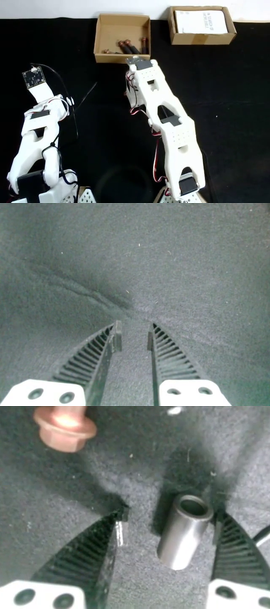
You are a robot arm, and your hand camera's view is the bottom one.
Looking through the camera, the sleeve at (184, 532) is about 12.2 centimetres away.
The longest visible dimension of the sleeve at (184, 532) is 4.4 centimetres.
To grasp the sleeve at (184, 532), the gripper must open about 2.0 centimetres.
